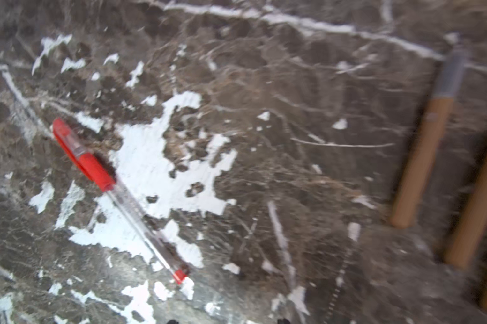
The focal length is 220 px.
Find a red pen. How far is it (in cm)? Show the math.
Location: (80, 155)
Edges: (53, 121), (186, 275)
Span in pixels = √((186 − 53)² + (275 − 121)²) = 203 px
Physical span ≈ 14.8 cm
Depth = focal length × physical span / span in pixels = 220 × 14.8 / 203 = 16.0 cm
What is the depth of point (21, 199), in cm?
17.3
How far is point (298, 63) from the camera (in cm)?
15.5
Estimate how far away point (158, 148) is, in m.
0.163
